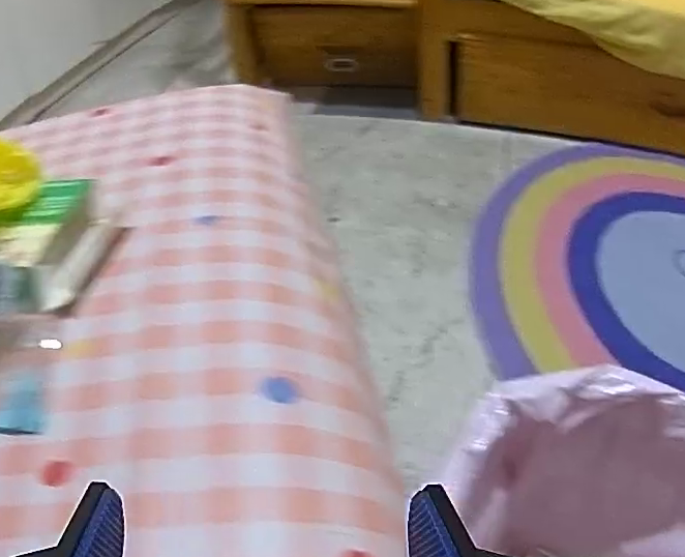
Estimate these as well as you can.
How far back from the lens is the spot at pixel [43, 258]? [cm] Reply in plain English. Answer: The camera sees the spot at pixel [43, 258] at a depth of 30 centimetres.
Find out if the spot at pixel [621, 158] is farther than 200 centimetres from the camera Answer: No
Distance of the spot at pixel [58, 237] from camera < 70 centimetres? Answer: Yes
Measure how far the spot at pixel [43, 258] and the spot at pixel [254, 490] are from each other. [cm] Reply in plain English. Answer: The spot at pixel [43, 258] and the spot at pixel [254, 490] are 17 centimetres apart.
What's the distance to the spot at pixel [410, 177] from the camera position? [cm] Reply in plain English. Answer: The spot at pixel [410, 177] appears at a camera distance of 120 centimetres.
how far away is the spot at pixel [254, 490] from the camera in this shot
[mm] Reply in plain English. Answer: Along the camera's viewing axis, the spot at pixel [254, 490] is 219 millimetres out.
